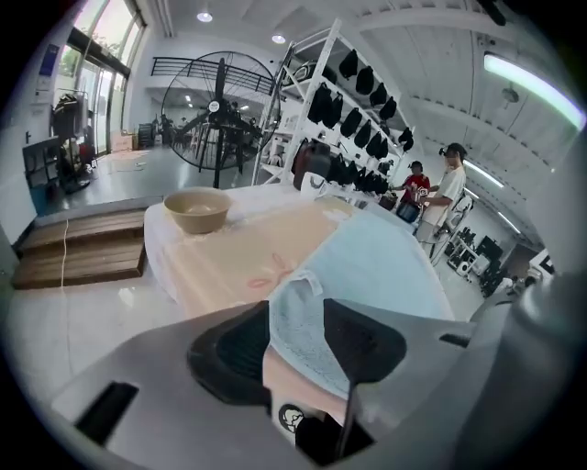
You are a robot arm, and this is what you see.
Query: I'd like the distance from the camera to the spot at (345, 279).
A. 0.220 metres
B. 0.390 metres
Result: A. 0.220 metres
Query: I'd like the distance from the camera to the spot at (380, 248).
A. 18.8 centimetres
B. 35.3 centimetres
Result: B. 35.3 centimetres
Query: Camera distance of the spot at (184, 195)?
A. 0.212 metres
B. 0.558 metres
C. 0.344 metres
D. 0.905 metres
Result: A. 0.212 metres
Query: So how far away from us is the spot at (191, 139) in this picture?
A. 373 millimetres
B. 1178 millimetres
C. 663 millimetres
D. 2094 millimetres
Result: C. 663 millimetres
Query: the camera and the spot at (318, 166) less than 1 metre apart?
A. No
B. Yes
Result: B. Yes
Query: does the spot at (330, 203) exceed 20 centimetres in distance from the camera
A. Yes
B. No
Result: A. Yes
